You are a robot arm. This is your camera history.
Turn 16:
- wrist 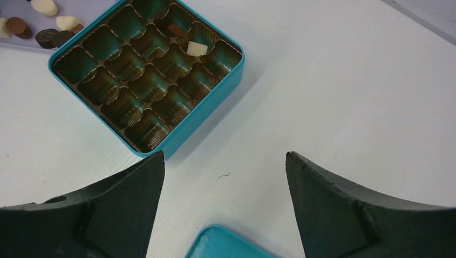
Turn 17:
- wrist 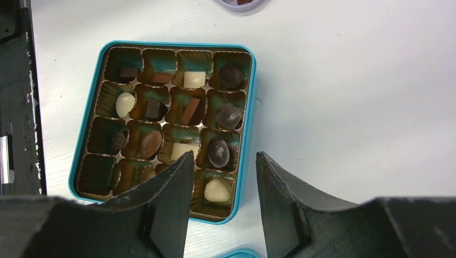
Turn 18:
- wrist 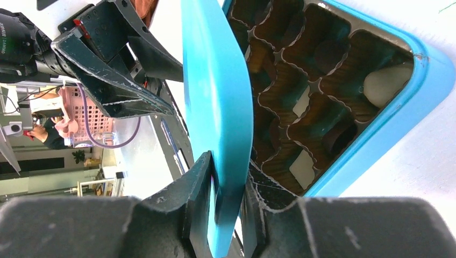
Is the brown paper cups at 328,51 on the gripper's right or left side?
right
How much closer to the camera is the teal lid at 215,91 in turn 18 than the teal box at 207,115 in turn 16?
23.2 centimeters
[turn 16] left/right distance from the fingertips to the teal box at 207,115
left: 2.5 centimeters
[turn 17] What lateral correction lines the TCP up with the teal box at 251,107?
right: 2.8 centimeters
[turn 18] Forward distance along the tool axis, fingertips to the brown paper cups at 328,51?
about 9.7 centimeters
